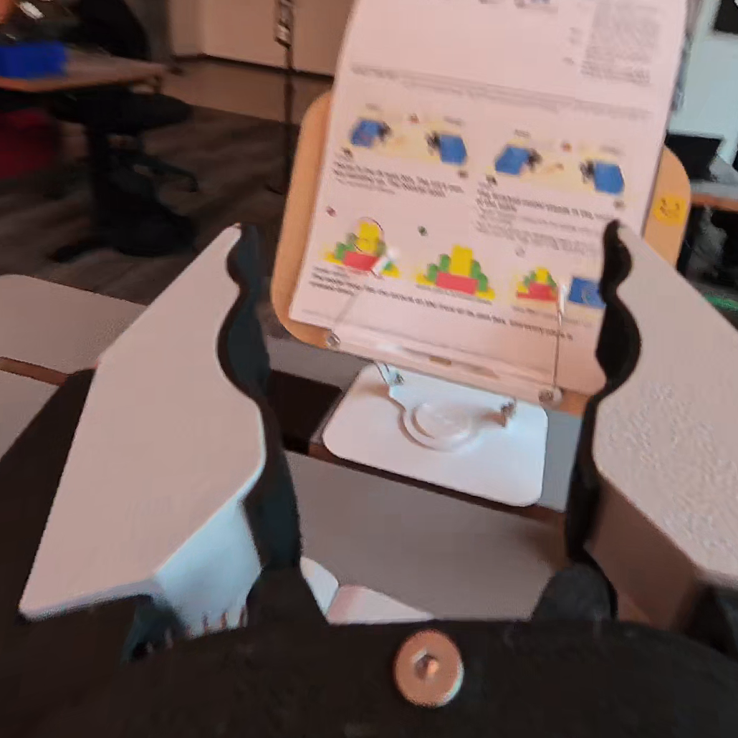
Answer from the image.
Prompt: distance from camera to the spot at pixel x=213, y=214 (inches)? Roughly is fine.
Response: 118 in.

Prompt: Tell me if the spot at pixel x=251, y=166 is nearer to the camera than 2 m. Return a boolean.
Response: False

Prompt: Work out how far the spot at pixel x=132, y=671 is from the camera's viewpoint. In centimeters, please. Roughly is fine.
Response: 6 cm.

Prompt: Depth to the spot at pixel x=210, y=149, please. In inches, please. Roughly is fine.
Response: 156 in.

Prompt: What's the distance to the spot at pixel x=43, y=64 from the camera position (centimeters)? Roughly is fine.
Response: 203 cm.

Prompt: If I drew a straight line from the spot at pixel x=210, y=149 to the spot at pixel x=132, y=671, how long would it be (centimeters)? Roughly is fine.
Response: 434 cm.

